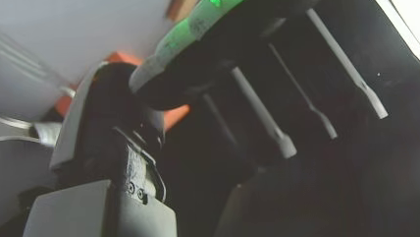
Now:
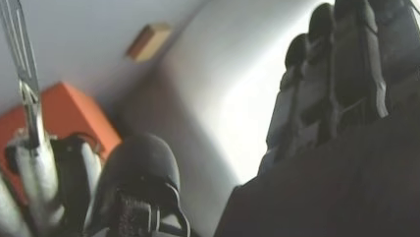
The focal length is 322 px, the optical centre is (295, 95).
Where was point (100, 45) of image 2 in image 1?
[138, 15]
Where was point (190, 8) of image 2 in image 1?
out of view
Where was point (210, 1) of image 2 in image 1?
out of view
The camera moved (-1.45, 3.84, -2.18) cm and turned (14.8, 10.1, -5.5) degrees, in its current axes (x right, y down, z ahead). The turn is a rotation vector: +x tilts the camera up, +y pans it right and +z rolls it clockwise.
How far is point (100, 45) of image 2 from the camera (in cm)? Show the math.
Same point in image 1: (138, 15)
Lens distortion: small
Without the rotation = (138, 15) rotated by (-14.8, -10.1, 5.5) degrees = (73, 78)
Parallax in y = 78 − 45 = 33 px
Pixels from centre = 78 − 95 = -17 px
Depth = (focal length × move down − pixels from centre × move ahead) / parallax = (322 × 3.84 − (-17) × (-2.18)) / 33 = (1236.48 − 37.06) / 33 = 1199.42 / 33 = 36.3 cm
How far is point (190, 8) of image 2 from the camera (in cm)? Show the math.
Same point in image 1: out of view, so can't triangulate
Depth by eye ≈ 42.8 cm
